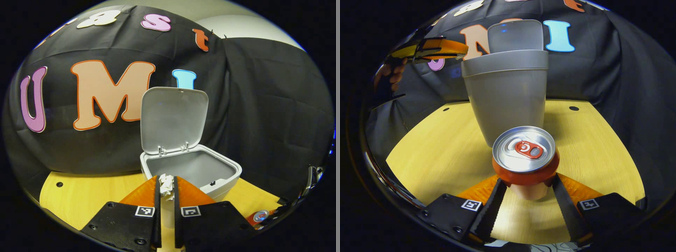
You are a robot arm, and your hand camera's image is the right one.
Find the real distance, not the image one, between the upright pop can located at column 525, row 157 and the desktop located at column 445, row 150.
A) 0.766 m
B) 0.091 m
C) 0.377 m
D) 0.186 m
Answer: C) 0.377 m
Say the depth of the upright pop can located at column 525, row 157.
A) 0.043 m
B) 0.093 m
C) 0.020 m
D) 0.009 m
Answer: B) 0.093 m
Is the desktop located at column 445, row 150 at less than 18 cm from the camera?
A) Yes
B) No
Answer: B) No
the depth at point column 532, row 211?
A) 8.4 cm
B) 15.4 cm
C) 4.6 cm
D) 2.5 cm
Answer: B) 15.4 cm
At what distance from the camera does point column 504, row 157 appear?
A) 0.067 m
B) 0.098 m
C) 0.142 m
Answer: B) 0.098 m
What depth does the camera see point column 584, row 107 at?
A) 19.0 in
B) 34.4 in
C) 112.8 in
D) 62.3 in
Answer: A) 19.0 in
